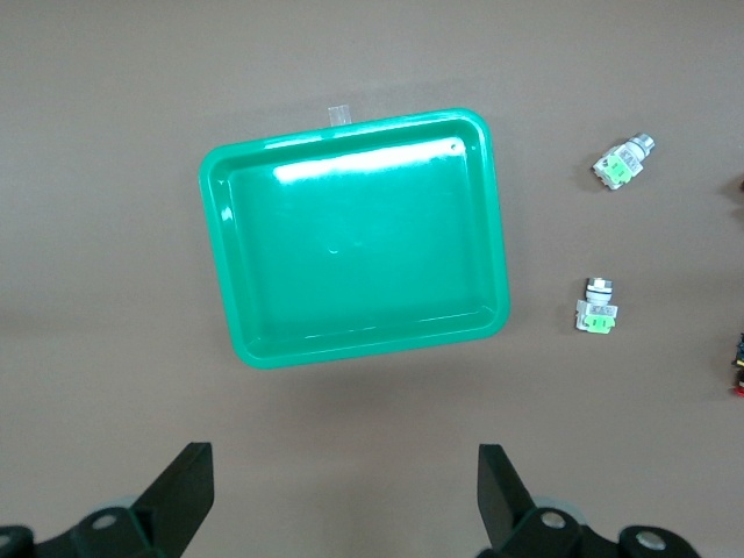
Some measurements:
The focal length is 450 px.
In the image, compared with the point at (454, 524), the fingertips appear higher.
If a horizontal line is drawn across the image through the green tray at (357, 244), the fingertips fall below it.
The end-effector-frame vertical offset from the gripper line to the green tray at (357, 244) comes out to 7.6cm up.
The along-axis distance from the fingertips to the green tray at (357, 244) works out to 39.5cm.
